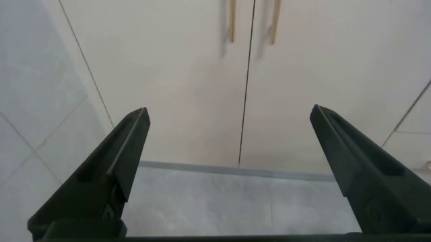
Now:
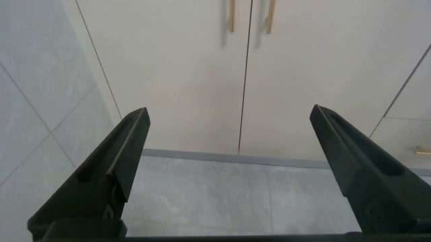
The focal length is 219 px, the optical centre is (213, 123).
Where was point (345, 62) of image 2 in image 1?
[355, 73]
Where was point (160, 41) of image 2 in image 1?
[154, 50]
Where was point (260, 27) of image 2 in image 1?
[263, 37]
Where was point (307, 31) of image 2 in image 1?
[314, 40]
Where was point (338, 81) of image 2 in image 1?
[347, 94]
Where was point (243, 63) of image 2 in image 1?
[244, 74]
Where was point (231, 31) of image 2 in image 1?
[232, 40]
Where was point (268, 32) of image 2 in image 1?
[272, 42]
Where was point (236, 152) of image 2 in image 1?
[236, 165]
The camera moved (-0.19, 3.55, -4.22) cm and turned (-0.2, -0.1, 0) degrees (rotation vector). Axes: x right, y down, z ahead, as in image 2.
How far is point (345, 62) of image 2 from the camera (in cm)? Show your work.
Same point in image 1: (355, 73)
Lens distortion: small
Without the rotation = (355, 73) rotated by (0.2, 0.1, 0) degrees = (356, 72)
Parallax in x = 356 - 345 = 11 px
Pixels from centre = 356 - 213 = 143 px
Depth = (focal length * move right - pixels from centre * move ahead) / parallax = (219 * (-0.19) - 143 * (-4.22)) / 11 = (-41.61 - (-603.46)) / 11 = 561.85 / 11 = 51.1 cm
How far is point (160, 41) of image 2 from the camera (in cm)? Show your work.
Same point in image 1: (154, 50)
Lens distortion: small
Without the rotation = (154, 50) rotated by (0.2, 0.1, 0) degrees = (154, 49)
Parallax in y = 49 - 41 = 8 px, too small to triangulate
Depth ≈ 52.9 cm
